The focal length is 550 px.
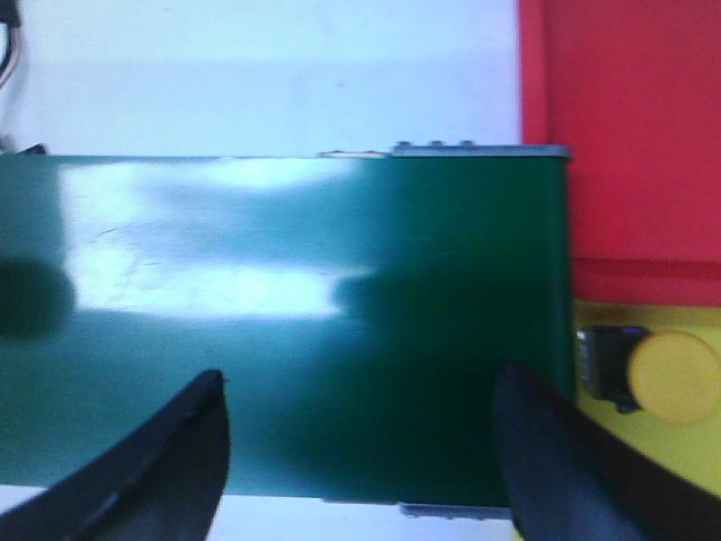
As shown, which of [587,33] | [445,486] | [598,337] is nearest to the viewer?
[445,486]

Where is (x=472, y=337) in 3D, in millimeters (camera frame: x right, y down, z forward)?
(50, 35, 241)

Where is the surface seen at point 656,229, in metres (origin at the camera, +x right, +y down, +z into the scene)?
(0.164, -0.015, 0.307)

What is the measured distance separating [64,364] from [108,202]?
73mm

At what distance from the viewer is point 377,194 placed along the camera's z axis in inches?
9.64

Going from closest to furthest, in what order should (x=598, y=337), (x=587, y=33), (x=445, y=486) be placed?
(x=445, y=486)
(x=598, y=337)
(x=587, y=33)

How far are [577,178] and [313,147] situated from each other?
0.489 feet

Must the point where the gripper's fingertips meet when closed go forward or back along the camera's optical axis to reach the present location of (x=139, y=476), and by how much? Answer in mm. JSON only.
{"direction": "back", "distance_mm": 42}

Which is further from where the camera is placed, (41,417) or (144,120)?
(144,120)

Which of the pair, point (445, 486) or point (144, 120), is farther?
point (144, 120)

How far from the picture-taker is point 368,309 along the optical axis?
0.242 meters

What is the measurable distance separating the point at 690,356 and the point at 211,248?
8.17 inches

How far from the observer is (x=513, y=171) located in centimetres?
24.5

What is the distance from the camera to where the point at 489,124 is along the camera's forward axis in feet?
1.040

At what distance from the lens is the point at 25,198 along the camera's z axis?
0.810 feet

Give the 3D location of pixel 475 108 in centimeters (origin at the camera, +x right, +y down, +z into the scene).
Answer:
(6.8, -8.5, 31.8)

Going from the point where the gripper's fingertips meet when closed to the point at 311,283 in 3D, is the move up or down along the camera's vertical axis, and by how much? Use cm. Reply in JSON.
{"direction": "up", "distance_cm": 2.1}

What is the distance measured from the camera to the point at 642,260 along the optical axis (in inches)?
11.94

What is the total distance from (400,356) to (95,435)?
13.6 cm

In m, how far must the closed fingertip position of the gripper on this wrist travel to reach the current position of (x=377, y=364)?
0.125

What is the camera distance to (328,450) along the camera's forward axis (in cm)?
23.8

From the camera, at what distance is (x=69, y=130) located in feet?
1.055

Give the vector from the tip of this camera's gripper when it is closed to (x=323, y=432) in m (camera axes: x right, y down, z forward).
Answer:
(-0.017, 0.043, 0.122)

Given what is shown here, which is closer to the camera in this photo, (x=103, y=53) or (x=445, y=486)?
(x=445, y=486)

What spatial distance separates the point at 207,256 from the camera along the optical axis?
0.245m

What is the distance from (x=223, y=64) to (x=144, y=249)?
134mm

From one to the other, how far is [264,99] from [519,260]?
0.174 meters
